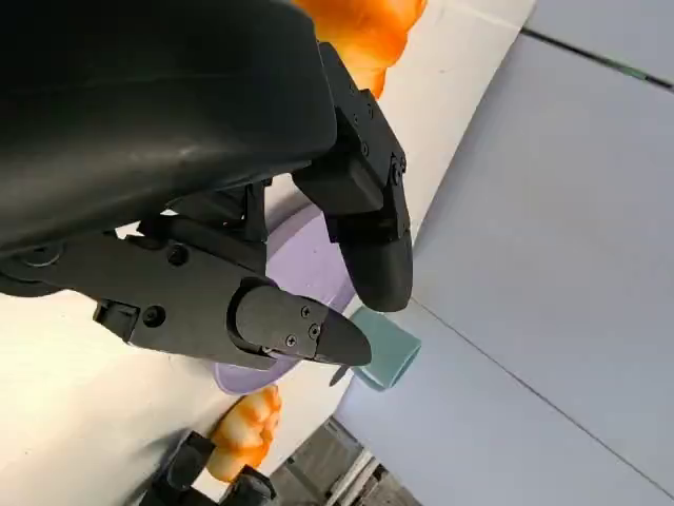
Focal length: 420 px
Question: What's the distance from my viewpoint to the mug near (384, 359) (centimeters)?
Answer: Roughly 52.6 centimeters.

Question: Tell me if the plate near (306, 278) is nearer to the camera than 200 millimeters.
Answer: No.

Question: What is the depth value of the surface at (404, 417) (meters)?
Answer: Roughly 0.727 meters.

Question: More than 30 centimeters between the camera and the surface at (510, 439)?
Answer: Yes.

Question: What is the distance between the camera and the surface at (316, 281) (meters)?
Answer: Roughly 0.389 meters.

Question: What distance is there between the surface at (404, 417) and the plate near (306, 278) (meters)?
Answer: Roughly 0.465 meters.

